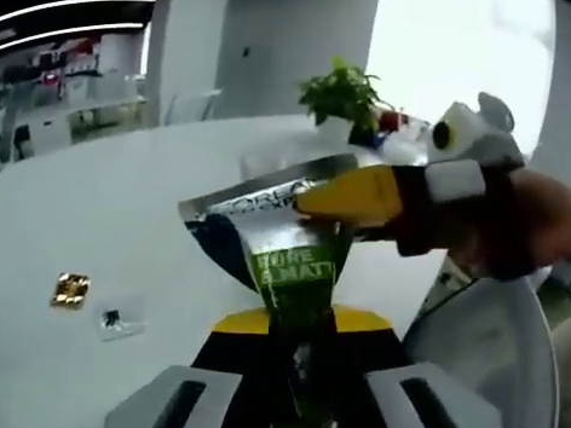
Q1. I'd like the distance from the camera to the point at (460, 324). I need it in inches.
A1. 10 in

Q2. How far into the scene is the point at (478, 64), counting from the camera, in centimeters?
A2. 143 cm

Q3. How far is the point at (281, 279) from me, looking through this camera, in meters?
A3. 0.11 m

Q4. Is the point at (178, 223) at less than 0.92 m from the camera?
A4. yes

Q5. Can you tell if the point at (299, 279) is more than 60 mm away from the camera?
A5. yes

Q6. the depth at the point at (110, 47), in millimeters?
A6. 3218 mm

